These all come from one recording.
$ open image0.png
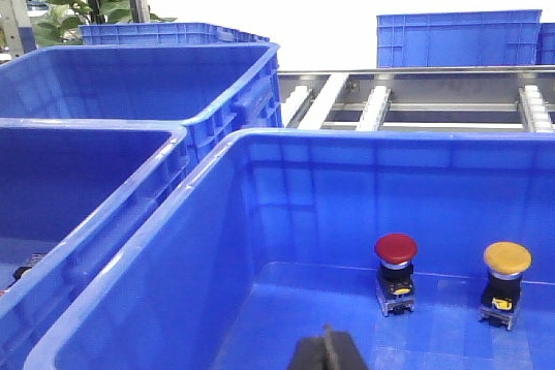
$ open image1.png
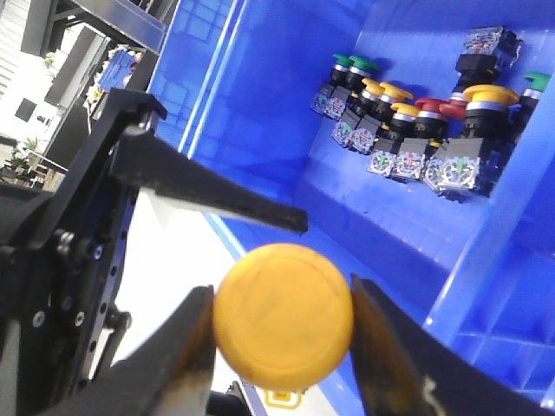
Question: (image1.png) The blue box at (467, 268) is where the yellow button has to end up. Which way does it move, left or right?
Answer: right

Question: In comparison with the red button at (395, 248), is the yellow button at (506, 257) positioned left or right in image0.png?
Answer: right

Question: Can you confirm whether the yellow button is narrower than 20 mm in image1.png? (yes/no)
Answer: no

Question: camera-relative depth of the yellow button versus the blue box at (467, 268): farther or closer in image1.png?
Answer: closer

